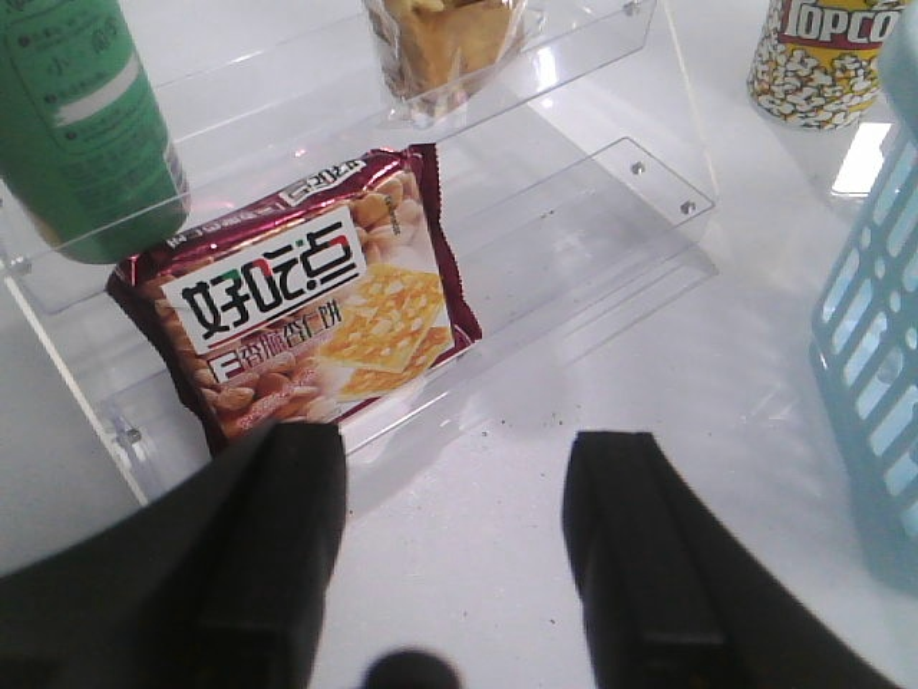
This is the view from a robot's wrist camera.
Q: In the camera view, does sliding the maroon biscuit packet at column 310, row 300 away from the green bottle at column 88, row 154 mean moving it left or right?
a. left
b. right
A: b. right
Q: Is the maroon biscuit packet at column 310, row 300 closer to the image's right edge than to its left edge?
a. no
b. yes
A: a. no
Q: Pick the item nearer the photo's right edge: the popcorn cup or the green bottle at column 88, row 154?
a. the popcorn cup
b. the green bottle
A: a. the popcorn cup
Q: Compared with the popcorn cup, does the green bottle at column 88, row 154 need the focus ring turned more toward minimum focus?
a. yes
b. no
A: a. yes
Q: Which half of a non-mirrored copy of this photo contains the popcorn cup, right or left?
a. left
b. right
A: b. right
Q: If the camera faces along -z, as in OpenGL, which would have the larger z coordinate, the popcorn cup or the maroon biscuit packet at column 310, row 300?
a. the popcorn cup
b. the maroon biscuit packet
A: b. the maroon biscuit packet
